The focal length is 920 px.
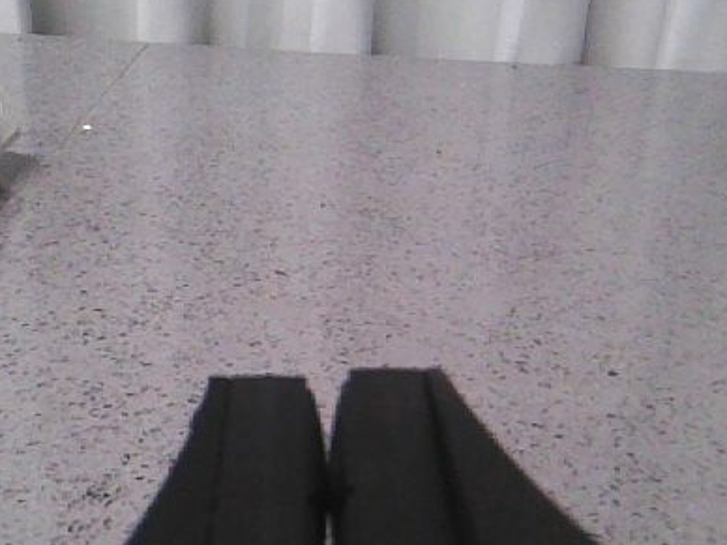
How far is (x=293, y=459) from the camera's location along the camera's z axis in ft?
0.294

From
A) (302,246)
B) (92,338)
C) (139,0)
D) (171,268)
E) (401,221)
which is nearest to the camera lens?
(92,338)

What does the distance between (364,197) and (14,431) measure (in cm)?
21.8

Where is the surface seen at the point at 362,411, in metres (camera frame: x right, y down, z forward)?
(0.000, 0.015, 0.101)

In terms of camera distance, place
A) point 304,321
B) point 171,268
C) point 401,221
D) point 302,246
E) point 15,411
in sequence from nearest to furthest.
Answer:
point 15,411
point 304,321
point 171,268
point 302,246
point 401,221

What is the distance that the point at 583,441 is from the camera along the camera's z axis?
0.284 m

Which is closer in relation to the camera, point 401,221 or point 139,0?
point 401,221

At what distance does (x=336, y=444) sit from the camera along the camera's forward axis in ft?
0.316

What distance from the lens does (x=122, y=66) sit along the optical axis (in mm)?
619

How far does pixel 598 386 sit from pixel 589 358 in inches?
0.67

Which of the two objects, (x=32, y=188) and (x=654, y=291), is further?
(x=32, y=188)

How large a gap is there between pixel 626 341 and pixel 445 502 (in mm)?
267

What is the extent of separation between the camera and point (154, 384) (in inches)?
11.39

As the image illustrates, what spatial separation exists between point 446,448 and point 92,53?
2.013 ft

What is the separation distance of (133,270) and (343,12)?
0.386 metres

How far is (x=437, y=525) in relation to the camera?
3.27 inches

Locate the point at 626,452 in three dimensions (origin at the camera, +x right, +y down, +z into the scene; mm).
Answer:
(76, 52, 281)

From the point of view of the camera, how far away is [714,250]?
414 mm

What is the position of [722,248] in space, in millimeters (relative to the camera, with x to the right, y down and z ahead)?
(156, -11, 417)

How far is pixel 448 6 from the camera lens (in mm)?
699

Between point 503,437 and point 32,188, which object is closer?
point 503,437

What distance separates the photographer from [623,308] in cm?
36.0

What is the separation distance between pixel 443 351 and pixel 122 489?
0.122 metres
